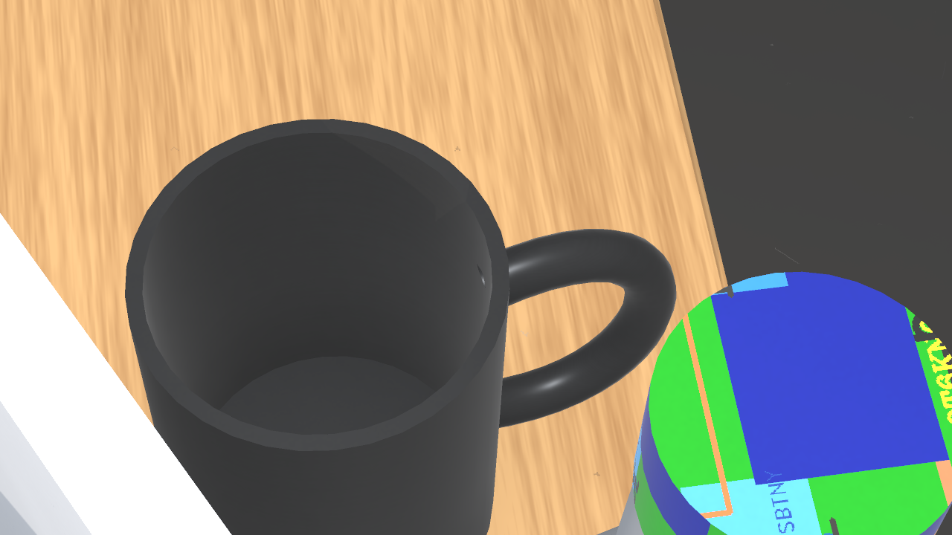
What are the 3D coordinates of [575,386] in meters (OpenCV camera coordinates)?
(0.020, 0.024, 0.424)

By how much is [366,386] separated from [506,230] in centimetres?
5.2

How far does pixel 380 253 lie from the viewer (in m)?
0.412

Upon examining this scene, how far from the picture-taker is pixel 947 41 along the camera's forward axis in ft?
4.436

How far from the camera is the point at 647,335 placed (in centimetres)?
41.1

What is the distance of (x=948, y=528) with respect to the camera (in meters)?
1.181

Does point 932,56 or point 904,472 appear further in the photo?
point 932,56

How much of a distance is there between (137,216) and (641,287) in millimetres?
135

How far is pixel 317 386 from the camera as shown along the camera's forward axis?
1.473 feet

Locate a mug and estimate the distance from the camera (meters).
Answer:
[357, 330], 0.442 meters

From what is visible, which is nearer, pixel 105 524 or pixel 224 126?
pixel 105 524

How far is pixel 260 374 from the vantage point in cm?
44.9

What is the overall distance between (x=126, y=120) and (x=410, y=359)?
0.095 m

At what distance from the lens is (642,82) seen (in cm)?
49.6

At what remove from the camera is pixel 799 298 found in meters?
0.201

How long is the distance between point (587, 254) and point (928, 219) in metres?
0.939

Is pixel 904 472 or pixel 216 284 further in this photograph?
pixel 216 284

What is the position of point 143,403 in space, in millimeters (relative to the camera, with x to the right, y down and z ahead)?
(-71, 29, 450)
